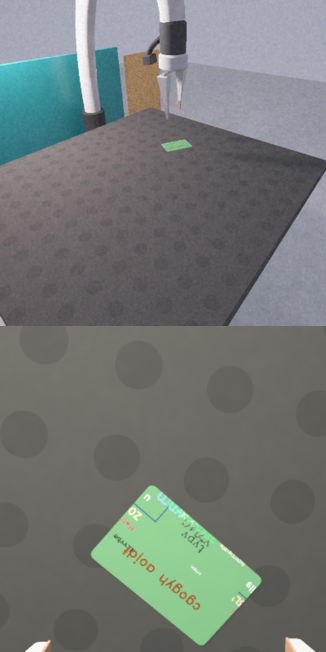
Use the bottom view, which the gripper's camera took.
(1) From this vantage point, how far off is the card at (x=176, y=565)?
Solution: Its depth is about 24.8 cm.
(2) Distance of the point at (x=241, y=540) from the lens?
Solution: Depth: 24.8 cm.
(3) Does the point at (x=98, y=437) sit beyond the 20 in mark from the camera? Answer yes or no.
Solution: no
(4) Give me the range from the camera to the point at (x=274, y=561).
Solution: It's 25.0 cm away.
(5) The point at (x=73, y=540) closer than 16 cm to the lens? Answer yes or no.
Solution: no
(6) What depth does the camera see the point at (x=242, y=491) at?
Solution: Roughly 24.4 cm.
